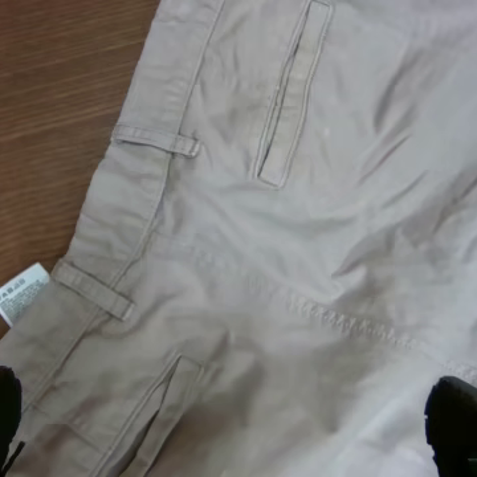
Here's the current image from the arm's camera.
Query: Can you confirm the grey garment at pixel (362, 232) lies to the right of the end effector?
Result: Yes.
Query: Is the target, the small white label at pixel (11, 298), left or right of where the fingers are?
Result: left
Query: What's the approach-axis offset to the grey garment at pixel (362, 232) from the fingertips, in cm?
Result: 20.5
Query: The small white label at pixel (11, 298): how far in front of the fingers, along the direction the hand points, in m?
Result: 0.155
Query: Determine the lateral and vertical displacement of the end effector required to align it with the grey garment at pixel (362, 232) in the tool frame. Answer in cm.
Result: right 9.6, down 5.7
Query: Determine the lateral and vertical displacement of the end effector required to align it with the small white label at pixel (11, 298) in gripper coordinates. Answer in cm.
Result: left 13.5, down 8.0
